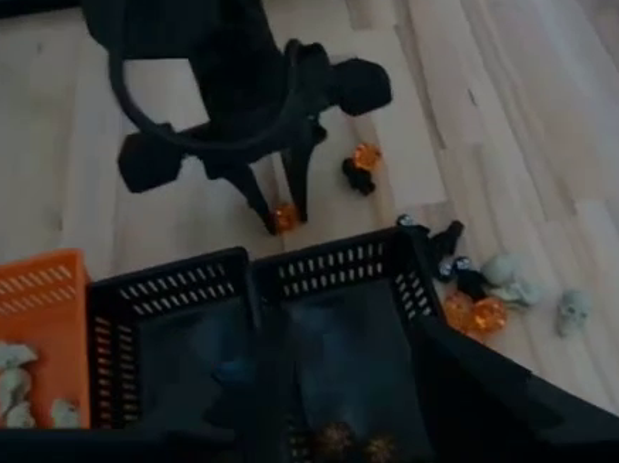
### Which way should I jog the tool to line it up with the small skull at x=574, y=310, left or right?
Right

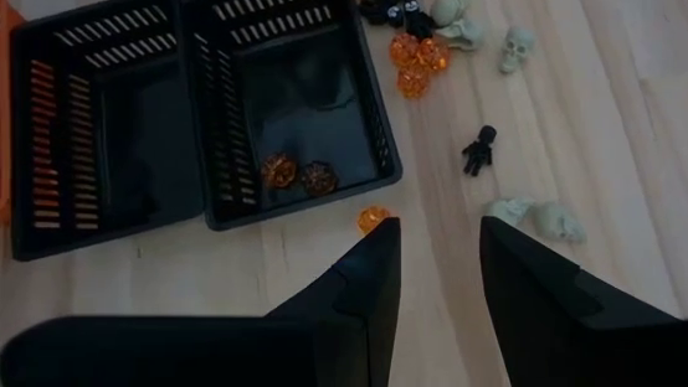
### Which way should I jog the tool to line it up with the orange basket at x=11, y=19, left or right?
Left

